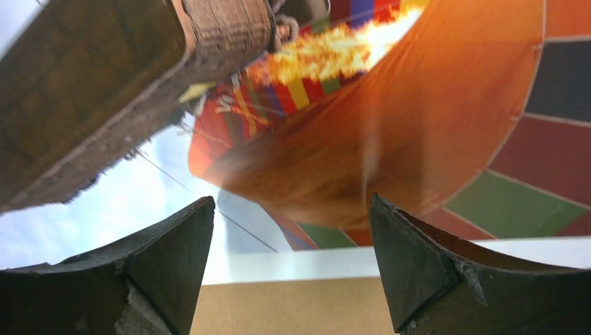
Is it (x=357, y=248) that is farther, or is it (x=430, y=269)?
(x=357, y=248)

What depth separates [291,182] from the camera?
15.7cm

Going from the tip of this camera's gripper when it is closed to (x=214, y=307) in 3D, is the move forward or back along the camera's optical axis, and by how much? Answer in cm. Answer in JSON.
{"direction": "forward", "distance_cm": 2.1}

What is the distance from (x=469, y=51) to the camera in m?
0.14

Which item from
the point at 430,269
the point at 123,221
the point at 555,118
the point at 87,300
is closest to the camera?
the point at 87,300

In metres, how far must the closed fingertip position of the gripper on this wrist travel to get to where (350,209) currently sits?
0.03

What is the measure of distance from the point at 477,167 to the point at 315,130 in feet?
0.27

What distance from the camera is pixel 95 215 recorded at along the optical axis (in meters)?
0.17

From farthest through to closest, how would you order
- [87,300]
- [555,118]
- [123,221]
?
[123,221], [555,118], [87,300]

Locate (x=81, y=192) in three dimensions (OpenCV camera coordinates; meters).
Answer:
(-0.120, 0.014, 0.169)

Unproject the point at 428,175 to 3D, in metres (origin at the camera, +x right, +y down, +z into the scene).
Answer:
(0.067, 0.003, 0.151)

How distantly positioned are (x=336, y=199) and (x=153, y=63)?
4.65 inches

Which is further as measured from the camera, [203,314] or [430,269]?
[203,314]

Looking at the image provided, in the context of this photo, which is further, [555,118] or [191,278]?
[555,118]

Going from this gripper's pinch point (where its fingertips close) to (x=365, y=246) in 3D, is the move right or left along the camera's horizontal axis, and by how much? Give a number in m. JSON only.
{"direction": "right", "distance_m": 0.039}

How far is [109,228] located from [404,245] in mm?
158

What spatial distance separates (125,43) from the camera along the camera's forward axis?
0.510 ft

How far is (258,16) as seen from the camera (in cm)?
14.8

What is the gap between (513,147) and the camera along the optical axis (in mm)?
145

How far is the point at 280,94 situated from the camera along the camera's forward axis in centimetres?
15.2

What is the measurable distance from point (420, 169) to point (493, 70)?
0.186 ft

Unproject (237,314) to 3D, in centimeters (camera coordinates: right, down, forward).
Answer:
(-3.2, 8.3, 17.0)

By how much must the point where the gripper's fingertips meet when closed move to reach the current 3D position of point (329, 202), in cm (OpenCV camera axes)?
(2.0, 0.1, 0.8)

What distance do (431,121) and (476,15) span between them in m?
0.05

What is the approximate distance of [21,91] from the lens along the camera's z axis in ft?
0.54

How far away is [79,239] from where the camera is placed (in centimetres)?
17.3

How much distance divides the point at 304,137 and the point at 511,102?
0.330ft
